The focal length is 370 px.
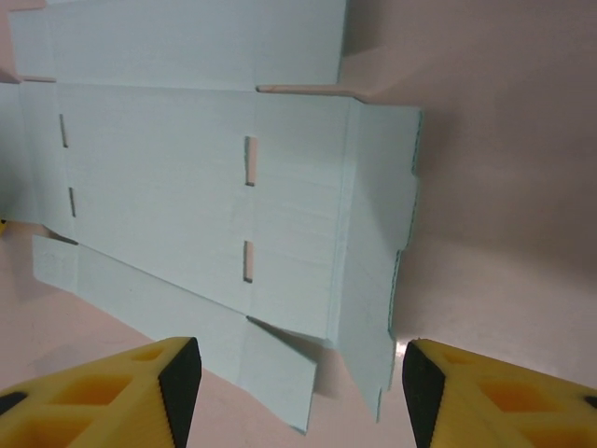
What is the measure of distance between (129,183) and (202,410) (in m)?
0.139

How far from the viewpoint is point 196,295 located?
0.632 ft

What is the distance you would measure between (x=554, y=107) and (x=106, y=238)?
0.231 m

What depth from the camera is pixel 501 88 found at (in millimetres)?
100

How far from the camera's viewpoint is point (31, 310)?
1.059 ft

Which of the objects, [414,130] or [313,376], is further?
[313,376]

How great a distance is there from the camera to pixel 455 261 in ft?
0.386

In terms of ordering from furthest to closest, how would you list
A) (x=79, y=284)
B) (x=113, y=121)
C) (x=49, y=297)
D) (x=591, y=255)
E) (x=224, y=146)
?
(x=49, y=297)
(x=79, y=284)
(x=113, y=121)
(x=224, y=146)
(x=591, y=255)

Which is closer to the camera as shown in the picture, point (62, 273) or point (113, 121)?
point (113, 121)

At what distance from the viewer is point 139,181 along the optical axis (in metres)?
0.195

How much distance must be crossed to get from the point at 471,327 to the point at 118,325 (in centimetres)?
22.1

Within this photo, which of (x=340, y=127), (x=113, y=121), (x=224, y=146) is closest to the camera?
(x=340, y=127)

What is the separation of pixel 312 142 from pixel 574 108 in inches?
3.06

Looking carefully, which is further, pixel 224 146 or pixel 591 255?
pixel 224 146

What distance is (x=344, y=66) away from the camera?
122mm

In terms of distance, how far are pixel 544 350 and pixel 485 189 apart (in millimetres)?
52

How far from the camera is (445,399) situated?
0.069 metres

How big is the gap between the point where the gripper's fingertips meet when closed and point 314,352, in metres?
0.069

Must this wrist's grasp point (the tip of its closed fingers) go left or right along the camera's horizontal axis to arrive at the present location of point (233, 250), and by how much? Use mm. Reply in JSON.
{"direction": "left", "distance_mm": 31}

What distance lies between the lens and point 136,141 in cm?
18.8

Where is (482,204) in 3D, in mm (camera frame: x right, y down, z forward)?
(56, -6, 110)

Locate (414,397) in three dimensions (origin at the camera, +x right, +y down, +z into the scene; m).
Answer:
(0.028, 0.041, 0.086)

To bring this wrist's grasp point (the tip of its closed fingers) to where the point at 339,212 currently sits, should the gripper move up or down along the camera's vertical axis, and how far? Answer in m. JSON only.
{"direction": "up", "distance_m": 0.038}

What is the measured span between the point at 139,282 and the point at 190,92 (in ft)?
0.391

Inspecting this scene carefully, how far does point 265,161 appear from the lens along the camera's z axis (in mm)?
148

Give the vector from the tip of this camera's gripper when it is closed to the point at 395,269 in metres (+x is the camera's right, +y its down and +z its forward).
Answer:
(0.034, -0.018, 0.036)

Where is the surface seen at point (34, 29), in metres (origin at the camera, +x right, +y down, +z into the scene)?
(-0.154, -0.114, 0.213)
